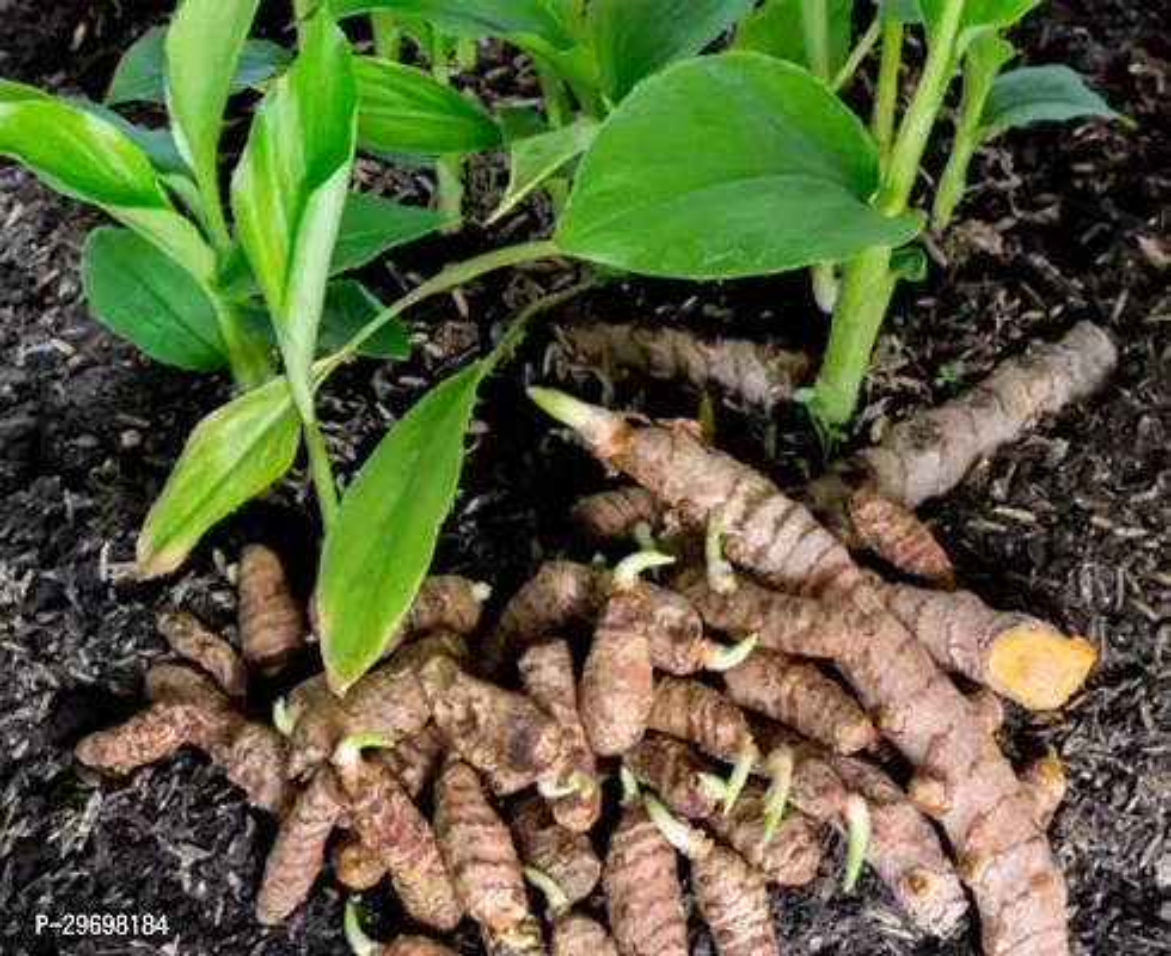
Do you think the broad green leaf seen at (299, 190) or the root seen at (689, 359) is closer to the camera? Reply in plain English.
Answer:
The broad green leaf.
Tell me the distance between the camera and the green sprout tip seen at (777, 792). Reply in plain English.
Answer:
Roughly 76.8 centimeters from the viewpoint.
Range to the green stem seen at (443, 285)? Reply in plain English.
Answer:
83.6 centimeters or so.
How far is the root seen at (689, 359) away from the broad green leaf seen at (299, 190)? Reply in plain English.
Answer:
About 18.5 centimeters, straight-line.
Work out how far the surface at (1081, 801) is from the camera's viewpoint. Reply in plain English.
Answer:
Somewhere near 83.1 centimeters.
